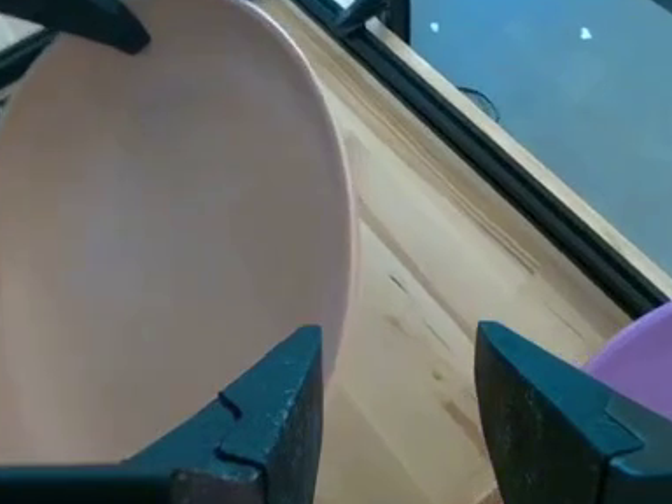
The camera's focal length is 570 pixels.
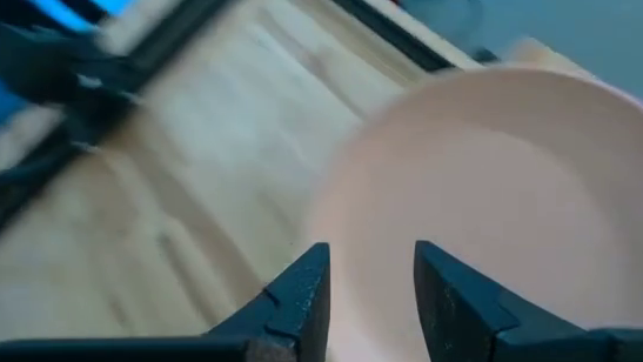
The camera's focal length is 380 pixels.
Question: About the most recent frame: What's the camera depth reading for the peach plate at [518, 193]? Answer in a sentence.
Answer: I'd estimate 21.9 centimeters.

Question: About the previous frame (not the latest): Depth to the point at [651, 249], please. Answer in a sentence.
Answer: That's 132.0 centimeters.

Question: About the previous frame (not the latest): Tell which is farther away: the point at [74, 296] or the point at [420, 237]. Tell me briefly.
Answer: The point at [420, 237], I'd say.

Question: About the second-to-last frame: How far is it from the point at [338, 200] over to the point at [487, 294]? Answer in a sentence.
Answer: It's about 26.7 centimeters.

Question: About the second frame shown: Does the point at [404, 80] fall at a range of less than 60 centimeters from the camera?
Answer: Yes.

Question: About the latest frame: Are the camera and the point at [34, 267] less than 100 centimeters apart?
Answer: Yes.

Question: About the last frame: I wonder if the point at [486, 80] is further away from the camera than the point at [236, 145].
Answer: No.

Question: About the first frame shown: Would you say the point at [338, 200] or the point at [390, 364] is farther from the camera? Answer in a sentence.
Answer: I'd go with the point at [390, 364].

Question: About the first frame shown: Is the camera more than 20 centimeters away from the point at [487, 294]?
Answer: Yes.

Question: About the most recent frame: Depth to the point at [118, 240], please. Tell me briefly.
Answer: Looks like 55.2 centimeters.

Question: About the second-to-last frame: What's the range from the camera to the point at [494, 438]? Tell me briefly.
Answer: Somewhere near 9.3 centimeters.

